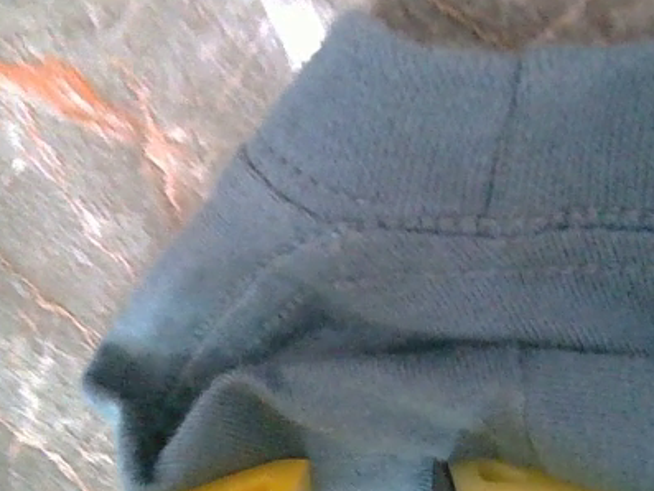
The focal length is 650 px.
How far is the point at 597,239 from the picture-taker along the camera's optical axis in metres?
0.064

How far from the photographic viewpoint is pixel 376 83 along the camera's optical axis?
6.9cm

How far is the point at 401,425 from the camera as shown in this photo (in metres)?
0.080

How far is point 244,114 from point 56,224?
0.040 m

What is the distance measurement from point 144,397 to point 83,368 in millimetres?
24

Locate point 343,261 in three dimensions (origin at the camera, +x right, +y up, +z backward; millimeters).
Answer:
(2, -2, -75)

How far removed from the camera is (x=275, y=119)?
0.074 m

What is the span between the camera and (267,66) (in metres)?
0.075

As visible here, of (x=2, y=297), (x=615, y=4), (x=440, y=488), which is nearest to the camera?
(x=615, y=4)

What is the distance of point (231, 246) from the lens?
0.268ft

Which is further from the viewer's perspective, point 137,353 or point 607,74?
point 137,353

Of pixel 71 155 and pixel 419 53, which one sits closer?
pixel 419 53

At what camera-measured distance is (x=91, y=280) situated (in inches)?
4.07

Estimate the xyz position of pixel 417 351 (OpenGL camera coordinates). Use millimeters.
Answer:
(11, -13, -77)

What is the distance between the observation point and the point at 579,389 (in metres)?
0.069

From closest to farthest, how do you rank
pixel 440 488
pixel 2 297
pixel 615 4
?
pixel 615 4, pixel 440 488, pixel 2 297

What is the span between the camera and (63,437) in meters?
0.128

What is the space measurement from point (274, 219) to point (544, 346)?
0.112ft

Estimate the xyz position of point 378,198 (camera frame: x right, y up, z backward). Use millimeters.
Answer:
(6, 5, -72)

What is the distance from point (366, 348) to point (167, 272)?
3.0 centimetres

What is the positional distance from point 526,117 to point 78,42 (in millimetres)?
56

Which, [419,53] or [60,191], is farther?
[60,191]
